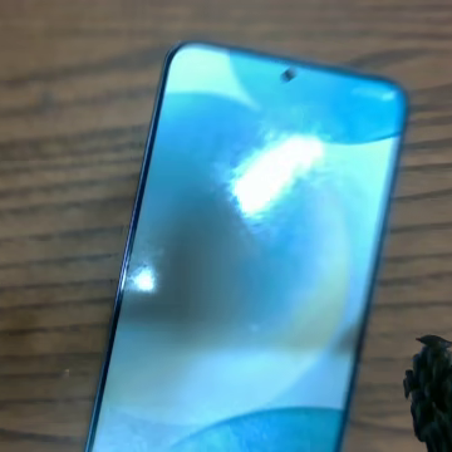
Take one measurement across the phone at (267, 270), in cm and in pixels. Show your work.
True size: about 7.5 cm
Endpoints: (128, 243), (371, 291)
Size in the image = sqrt((371 - 128)^2 + (291 - 243)^2) = 248 px
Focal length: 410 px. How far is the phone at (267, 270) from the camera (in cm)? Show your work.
Distance = focal length * true size / size in the image = 410 * 7.5 / 248 = 12.4 cm
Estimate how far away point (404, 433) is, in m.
0.131
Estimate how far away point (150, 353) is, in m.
0.123
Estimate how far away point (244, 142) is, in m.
0.122
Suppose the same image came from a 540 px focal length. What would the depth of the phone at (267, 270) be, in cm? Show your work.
Distance = focal length * true size / size in the image = 540 * 7.5 / 248 = 16.3 cm
